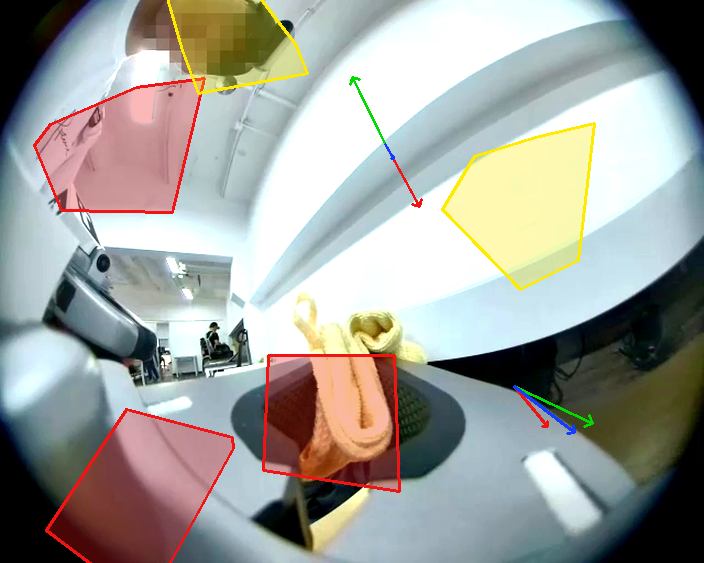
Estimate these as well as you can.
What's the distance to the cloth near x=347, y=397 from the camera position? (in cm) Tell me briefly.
Depth: 7.0 centimetres.
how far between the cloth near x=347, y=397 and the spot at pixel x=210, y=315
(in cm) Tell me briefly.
roughly 595.2 centimetres
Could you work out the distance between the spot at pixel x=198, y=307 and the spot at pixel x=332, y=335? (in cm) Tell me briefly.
Estimated: 601.0 centimetres.
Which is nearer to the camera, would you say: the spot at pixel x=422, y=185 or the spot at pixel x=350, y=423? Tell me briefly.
That would be the spot at pixel x=350, y=423.
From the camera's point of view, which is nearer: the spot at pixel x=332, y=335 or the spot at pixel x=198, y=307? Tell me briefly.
The spot at pixel x=332, y=335 is nearer.
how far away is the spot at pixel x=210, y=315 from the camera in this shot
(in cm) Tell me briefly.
About 405.0 centimetres from the camera.
